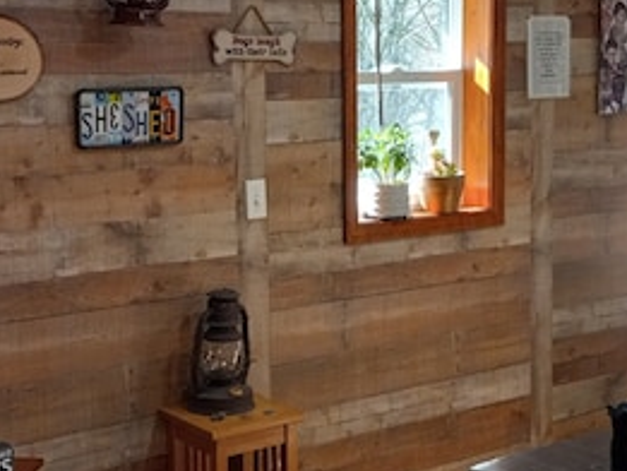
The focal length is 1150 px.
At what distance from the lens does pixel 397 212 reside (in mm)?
3910

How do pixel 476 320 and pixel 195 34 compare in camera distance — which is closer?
pixel 195 34

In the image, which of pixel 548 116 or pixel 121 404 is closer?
pixel 121 404

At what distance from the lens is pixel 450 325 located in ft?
13.4

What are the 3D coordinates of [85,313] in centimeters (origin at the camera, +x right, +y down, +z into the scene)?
(-65, 22, 326)

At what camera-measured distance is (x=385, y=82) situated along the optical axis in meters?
3.93

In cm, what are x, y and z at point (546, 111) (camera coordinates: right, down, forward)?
(86, -46, 425)

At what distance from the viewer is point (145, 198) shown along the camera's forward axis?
10.9 feet

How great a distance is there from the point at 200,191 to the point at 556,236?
1.56 meters

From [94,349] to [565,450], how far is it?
1587 millimetres

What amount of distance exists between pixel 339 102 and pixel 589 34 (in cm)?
120

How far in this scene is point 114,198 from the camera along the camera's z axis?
129 inches

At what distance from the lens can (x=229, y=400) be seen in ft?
10.9

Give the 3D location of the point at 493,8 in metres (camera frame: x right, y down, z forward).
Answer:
(0.63, -0.80, 4.03)

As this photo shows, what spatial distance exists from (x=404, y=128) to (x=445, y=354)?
0.82 metres

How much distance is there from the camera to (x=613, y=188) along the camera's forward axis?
4.51 metres

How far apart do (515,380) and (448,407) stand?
1.10 feet

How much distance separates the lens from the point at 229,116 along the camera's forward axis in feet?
11.4

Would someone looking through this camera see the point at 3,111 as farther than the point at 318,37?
No

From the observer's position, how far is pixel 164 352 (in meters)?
3.42

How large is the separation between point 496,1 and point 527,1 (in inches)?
7.0
